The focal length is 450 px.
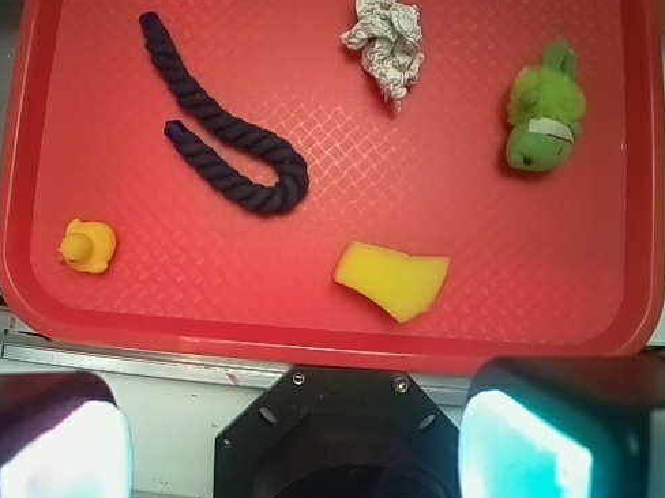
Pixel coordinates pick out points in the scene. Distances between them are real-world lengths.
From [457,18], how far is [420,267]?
16.3 centimetres

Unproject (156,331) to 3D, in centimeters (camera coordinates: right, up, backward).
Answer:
(-10.5, -5.0, -26.0)

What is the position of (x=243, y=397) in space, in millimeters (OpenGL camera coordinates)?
(-55, -94, -278)

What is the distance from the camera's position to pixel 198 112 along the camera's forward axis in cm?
25.9

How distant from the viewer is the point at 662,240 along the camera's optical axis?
28.5 cm

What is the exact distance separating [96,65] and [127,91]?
2.9 centimetres

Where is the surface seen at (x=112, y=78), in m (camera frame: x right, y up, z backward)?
(-0.140, 0.110, -0.270)

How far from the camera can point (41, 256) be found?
0.872 ft

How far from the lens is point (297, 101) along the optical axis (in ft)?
0.908

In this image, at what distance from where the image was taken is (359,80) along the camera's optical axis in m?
0.280

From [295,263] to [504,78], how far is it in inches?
6.94

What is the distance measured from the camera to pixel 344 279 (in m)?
0.257

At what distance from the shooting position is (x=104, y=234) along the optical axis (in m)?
0.256

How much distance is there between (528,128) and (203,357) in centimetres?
23.4

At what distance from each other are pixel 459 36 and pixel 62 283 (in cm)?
29.8

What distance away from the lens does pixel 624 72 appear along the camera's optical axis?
0.975 feet

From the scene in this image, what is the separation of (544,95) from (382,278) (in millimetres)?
137

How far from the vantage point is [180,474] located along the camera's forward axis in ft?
0.904
